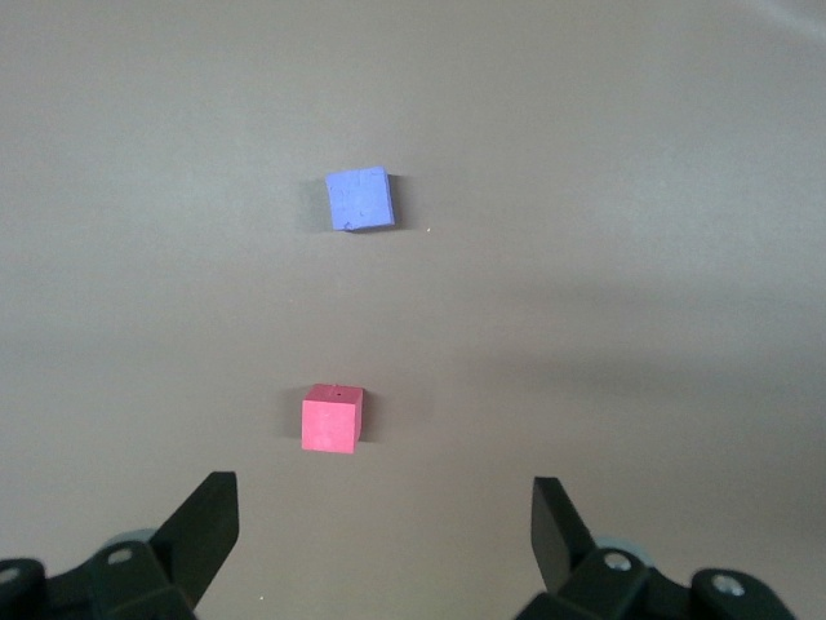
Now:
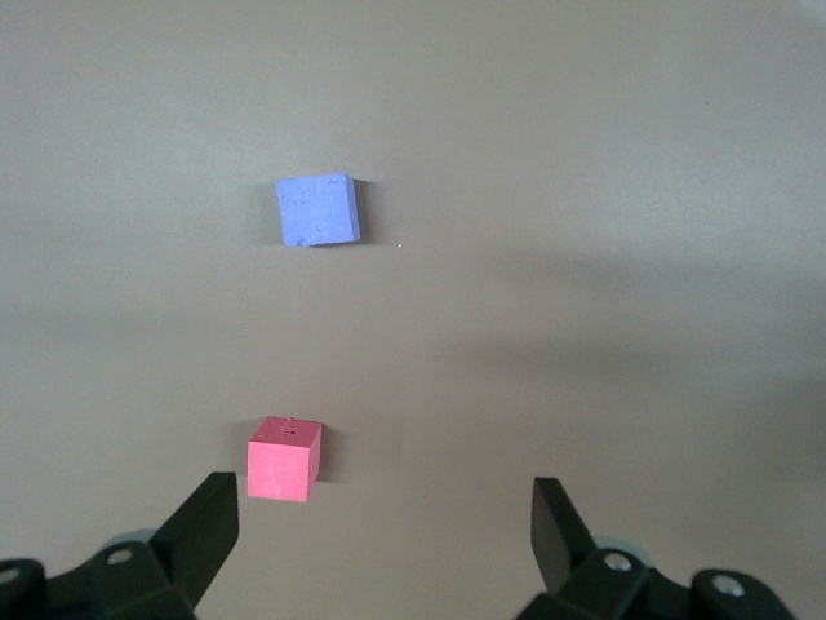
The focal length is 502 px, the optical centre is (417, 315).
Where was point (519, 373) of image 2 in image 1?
[535, 339]
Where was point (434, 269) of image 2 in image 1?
[458, 249]
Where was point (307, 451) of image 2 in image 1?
[354, 408]
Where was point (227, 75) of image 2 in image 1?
[280, 90]
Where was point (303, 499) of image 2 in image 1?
[350, 451]
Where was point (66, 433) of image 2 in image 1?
[141, 403]
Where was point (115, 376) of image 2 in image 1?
[184, 351]
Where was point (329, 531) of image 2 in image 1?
[371, 487]
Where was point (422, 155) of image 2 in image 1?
[446, 151]
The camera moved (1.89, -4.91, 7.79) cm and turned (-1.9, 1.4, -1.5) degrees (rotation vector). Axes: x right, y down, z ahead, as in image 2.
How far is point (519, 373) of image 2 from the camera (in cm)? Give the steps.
Match in image 1: (535, 339)
Lens distortion: small
With the camera's turn undone = (535, 339) rotated by (1.9, -1.4, 1.5) degrees = (522, 325)
Shift in y = 325 − 373 = -48 px
Pixels from centre = 325 − 315 = 10 px
Depth = (focal length × move down − pixels from centre × move ahead) ÷ shift = (502 × (-4.91) − 10 × 7.79) ÷ (-48) = (-2464.82 − 77.9) ÷ (-48) = -2542.72 ÷ (-48) = 53.0 cm
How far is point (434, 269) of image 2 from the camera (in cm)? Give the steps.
Match in image 1: (458, 249)
Lens distortion: small
With the camera's turn undone = (458, 249) rotated by (1.9, -1.4, 1.5) degrees = (448, 233)
Shift in y = 233 − 269 = -36 px
Pixels from centre = 233 − 315 = -82 px
Depth = (focal length × move down − pixels from centre × move ahead) ÷ shift = (502 × (-4.91) − (-82) × 7.79) ÷ (-36) = (-2464.82 − (-638.78)) ÷ (-36) = -1826.04 ÷ (-36) = 50.7 cm
